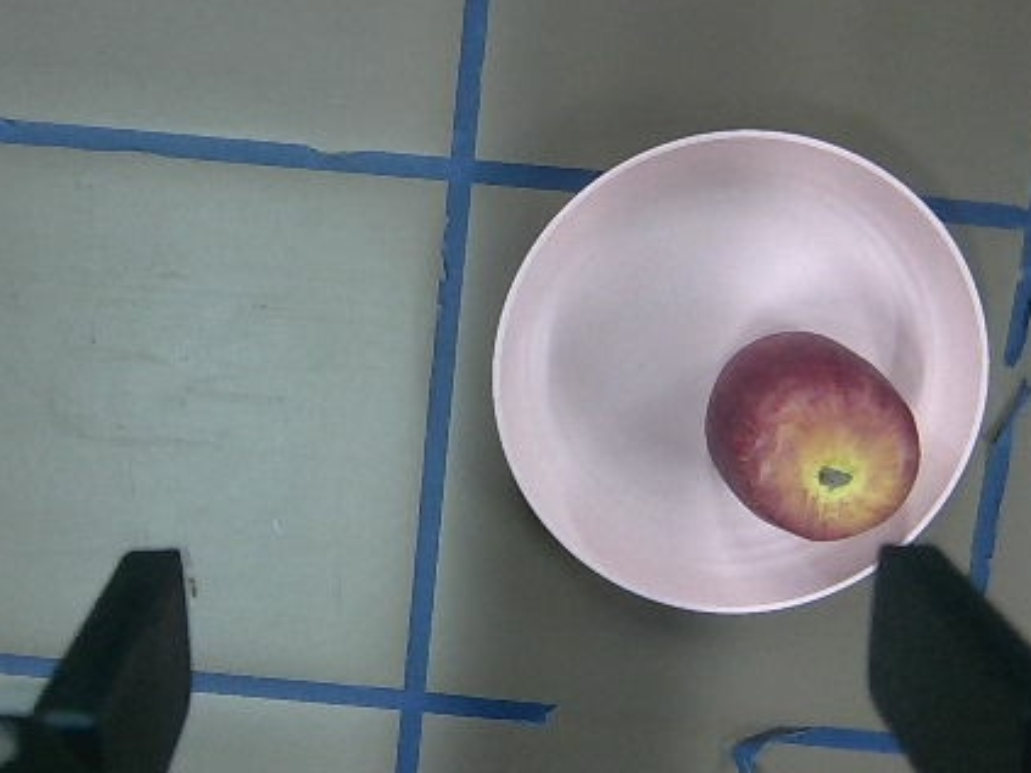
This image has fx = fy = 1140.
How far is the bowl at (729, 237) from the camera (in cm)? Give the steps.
Real size: about 19.7 cm
Edges: (493, 370), (988, 370)
Size in pixels = 988 - 493 = 495 px
Distance from the camera = focal length * real size / size in pixels = 1140 * 19.7 / 495 = 45.4 cm
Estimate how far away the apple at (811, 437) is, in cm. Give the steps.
Real size: about 8.2 cm
Edges: (731, 357), (888, 514)
Size in pixels = sqrt((888 - 731)^2 + (514 - 357)^2) = 222 px
Distance from the camera = focal length * real size / size in pixels = 1140 * 8.2 / 222 = 42.1 cm
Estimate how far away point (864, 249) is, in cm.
46.2
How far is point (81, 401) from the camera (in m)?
0.489
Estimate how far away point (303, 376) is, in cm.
48.6
